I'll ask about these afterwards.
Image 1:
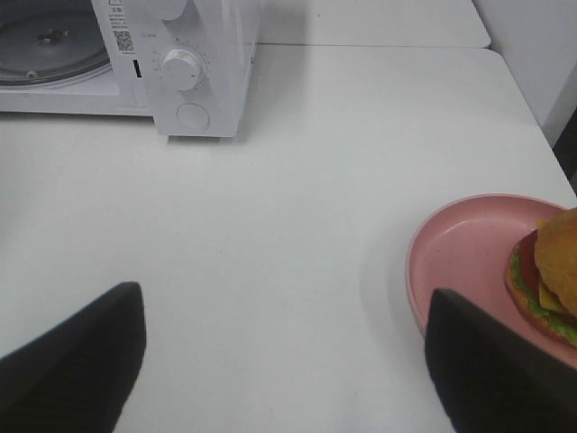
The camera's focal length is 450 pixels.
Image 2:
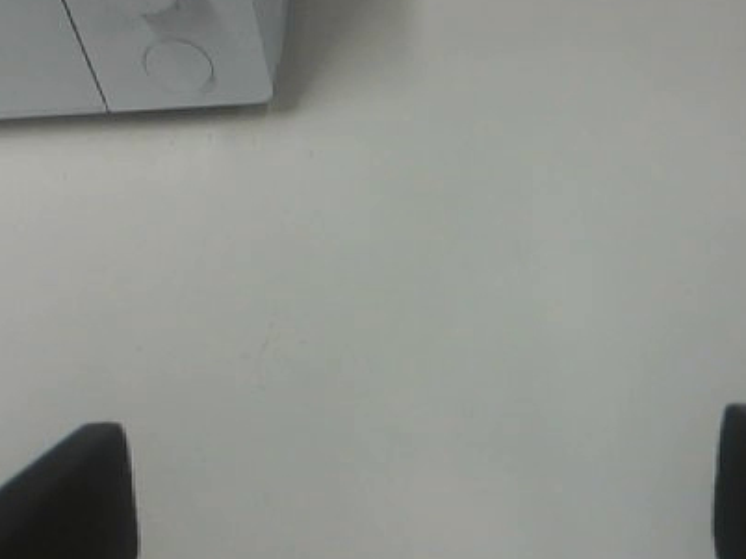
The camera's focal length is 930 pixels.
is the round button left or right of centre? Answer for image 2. left
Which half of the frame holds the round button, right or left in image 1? left
